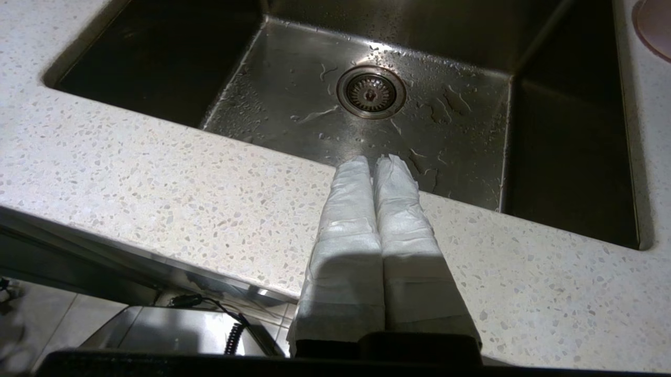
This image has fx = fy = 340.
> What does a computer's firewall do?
It filters network traffic to block unwanted connections.
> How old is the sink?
Can't tell from the photo
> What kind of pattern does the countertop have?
Small scattered speckles
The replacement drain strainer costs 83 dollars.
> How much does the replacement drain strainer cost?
83 dollars
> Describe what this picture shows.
Two white-wrapped gripper fingers reach over a pale countertop toward a wet metal sink with a round drain.
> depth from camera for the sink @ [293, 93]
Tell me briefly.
The range from the camera to the sink @ [293, 93] is 58.1 centimetres.
